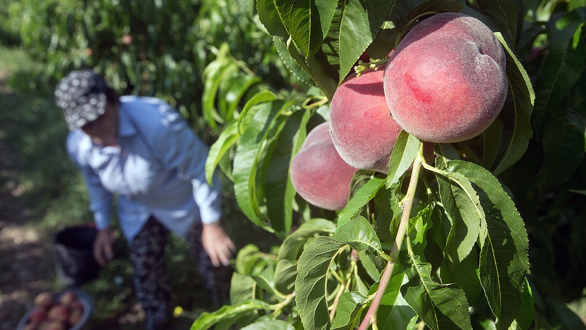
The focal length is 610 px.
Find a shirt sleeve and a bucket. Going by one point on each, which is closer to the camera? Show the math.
Shirt sleeve: pixel (189, 165), depth ≈ 207.1 cm
Bucket: pixel (75, 255), depth ≈ 252.1 cm
Depths: 207.1 < 252.1
Answer: shirt sleeve
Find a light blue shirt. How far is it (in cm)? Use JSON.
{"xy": [147, 171], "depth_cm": 204.9}
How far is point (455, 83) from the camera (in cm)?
92.5
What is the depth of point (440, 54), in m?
0.926
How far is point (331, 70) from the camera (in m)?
1.015
